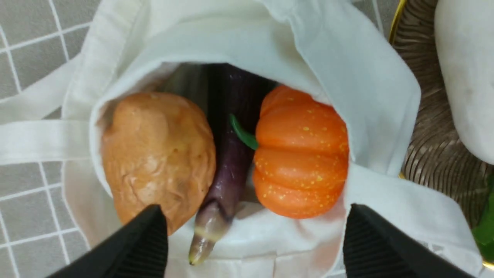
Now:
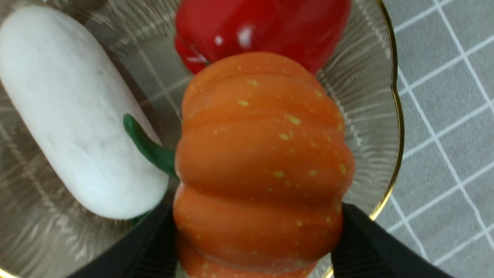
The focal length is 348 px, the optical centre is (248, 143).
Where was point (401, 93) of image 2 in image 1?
out of view
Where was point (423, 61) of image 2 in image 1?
out of view
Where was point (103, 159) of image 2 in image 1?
out of view
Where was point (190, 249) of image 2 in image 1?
on the gripper
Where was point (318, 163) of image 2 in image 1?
moved
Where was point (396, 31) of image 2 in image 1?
out of view
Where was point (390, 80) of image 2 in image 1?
out of view
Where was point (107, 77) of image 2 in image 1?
out of view
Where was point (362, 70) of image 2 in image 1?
out of view
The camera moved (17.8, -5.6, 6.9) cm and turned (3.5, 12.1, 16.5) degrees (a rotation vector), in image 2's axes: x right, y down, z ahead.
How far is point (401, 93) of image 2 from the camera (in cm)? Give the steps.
In image 1: out of view, so can't triangulate
Estimated depth ≈ 24.6 cm
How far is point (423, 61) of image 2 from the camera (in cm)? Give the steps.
In image 1: out of view, so can't triangulate
Estimated depth ≈ 25.0 cm
